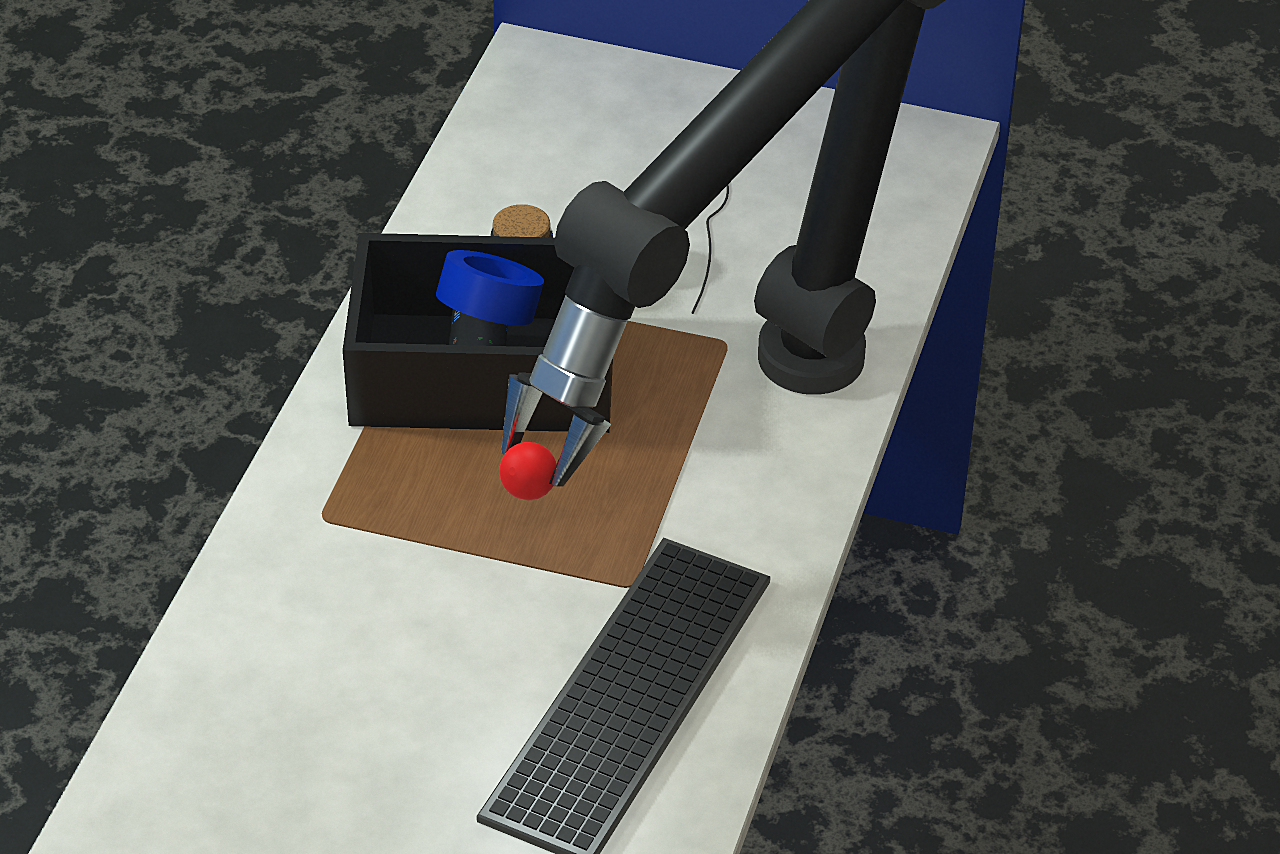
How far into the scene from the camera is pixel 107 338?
4727 mm

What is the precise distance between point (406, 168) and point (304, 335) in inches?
16.84

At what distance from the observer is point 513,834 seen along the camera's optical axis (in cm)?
308.1

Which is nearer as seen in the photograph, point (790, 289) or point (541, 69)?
point (790, 289)

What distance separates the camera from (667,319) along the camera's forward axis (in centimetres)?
363.7

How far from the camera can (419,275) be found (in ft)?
11.759

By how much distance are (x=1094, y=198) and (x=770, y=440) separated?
5.430 ft

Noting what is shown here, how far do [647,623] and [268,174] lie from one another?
195.1 cm

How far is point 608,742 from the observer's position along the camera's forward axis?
3.154m

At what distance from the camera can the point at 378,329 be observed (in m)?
3.611

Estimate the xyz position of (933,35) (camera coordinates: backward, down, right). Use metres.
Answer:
(-3.846, -0.495, 0.371)

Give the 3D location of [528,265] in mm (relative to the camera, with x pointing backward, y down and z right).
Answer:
(-3569, -189, -131)

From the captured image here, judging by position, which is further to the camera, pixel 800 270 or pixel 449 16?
pixel 449 16

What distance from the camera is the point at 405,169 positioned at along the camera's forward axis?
5.023 meters

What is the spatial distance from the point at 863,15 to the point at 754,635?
672 millimetres

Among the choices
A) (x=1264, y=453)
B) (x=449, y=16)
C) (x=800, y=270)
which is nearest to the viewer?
(x=800, y=270)

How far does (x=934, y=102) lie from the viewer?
3.919 metres
